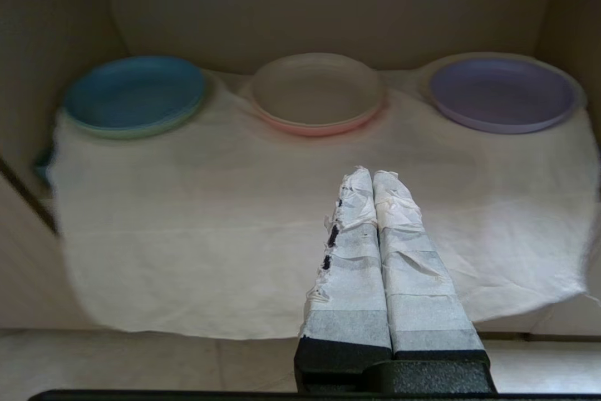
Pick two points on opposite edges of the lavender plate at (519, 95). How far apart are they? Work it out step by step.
True size ≈ 20.1 cm
Edge pixels: (432, 95), (576, 95)
Size in the image = 576 − 432 = 144 px
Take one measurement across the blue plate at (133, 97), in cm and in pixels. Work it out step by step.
True size ≈ 20.1 cm
Edge pixels: (65, 97), (202, 97)
Size in the image = 202 − 65 = 137 px
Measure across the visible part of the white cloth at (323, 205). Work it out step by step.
True size ≈ 71.0 cm
Edge pixels: (56, 209), (596, 201)
Size in the image = √((596 − 56)² + (209 − 201)²) = 540 px
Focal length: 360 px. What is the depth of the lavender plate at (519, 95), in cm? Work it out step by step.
Distance from the camera = focal length × true size ÷ size in the image = 360 × 20.1 ÷ 144 = 50.3 cm
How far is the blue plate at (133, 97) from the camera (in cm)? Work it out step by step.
Distance from the camera = focal length × true size ÷ size in the image = 360 × 20.1 ÷ 137 = 52.8 cm
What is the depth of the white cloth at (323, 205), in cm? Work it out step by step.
Distance from the camera = focal length × true size ÷ size in the image = 360 × 71.0 ÷ 540 = 47.3 cm
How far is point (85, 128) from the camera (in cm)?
48.5
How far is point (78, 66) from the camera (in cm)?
58.5
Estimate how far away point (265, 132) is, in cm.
49.6
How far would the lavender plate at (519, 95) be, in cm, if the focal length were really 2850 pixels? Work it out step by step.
Distance from the camera = focal length × true size ÷ size in the image = 2850 × 20.1 ÷ 144 = 397.8 cm
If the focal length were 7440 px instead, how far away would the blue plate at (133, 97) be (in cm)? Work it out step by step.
Distance from the camera = focal length × true size ÷ size in the image = 7440 × 20.1 ÷ 137 = 1091.6 cm
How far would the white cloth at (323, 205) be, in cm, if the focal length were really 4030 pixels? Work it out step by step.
Distance from the camera = focal length × true size ÷ size in the image = 4030 × 71.0 ÷ 540 = 529.9 cm
